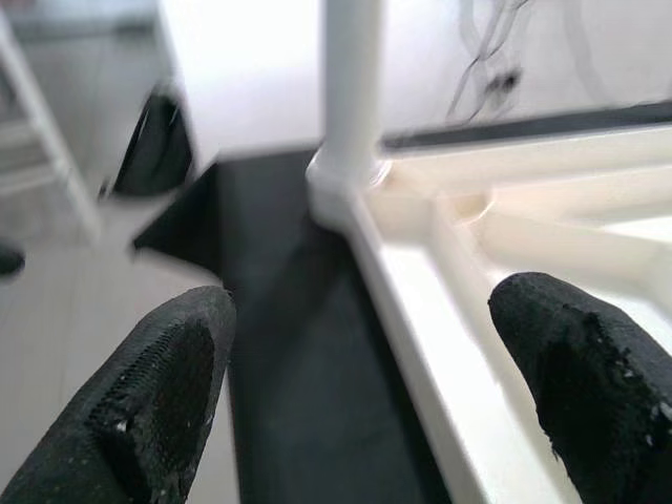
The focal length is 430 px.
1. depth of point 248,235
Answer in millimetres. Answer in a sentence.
Point 248,235 appears at a camera distance of 277 millimetres.
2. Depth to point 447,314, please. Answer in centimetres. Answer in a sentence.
Point 447,314 lies at roughly 22.6 centimetres from the camera.
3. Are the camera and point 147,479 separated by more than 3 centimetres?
yes
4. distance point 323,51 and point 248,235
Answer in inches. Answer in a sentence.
In the real scene, point 323,51 and point 248,235 are separated by 4.8 inches, point to point.
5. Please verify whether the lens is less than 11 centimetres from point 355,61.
no
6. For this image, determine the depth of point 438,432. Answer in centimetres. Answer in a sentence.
Along the camera's viewing axis, point 438,432 is 17.2 centimetres out.
